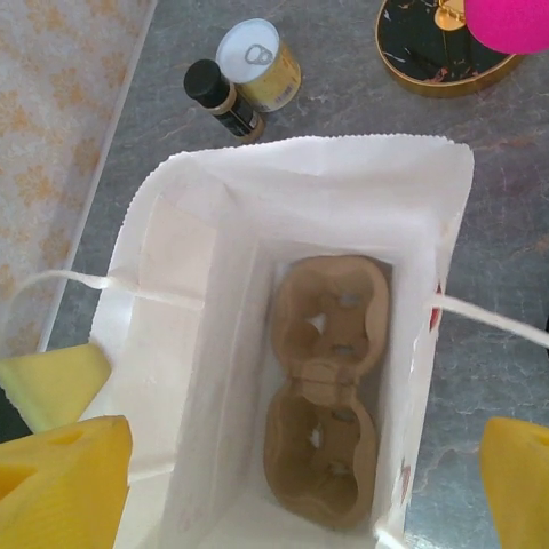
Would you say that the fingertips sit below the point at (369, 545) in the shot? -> No.
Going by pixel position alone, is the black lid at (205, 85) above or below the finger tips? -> In the photo, the black lid at (205, 85) is above the finger tips.
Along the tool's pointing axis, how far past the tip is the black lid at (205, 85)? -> 0.392 meters ahead.
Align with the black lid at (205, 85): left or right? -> I'm going with left.
